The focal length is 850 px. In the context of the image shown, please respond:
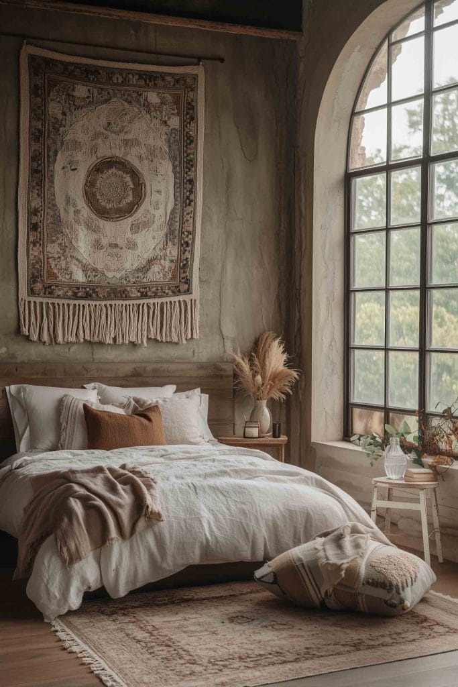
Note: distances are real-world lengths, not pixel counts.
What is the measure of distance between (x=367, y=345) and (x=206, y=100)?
7.12ft

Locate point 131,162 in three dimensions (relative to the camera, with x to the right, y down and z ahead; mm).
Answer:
(-701, -1299, 6078)

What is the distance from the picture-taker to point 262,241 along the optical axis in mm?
6516

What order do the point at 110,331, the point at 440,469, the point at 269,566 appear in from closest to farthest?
the point at 269,566, the point at 440,469, the point at 110,331

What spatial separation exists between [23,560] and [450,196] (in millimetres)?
3328

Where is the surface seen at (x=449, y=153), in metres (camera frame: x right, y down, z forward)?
(1.37, -1.18, 5.27)

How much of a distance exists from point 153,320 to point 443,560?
259 cm

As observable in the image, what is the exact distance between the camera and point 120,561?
3904mm

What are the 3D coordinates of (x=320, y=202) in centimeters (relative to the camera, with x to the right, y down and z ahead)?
(67, -104, 627)

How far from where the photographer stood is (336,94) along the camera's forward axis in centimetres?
615

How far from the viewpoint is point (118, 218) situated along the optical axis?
6.07m

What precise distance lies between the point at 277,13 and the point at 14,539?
413cm

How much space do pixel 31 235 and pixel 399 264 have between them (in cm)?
252

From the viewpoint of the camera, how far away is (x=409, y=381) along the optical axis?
564 cm

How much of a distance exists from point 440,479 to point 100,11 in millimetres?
3808

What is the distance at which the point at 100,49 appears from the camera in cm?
598

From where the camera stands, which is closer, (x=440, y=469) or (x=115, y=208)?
(x=440, y=469)

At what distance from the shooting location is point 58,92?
230 inches

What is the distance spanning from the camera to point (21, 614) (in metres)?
3.89

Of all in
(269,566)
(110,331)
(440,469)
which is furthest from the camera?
(110,331)

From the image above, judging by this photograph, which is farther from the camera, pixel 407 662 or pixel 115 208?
pixel 115 208

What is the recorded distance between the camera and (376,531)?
4.35 m

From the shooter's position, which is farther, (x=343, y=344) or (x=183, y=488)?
(x=343, y=344)
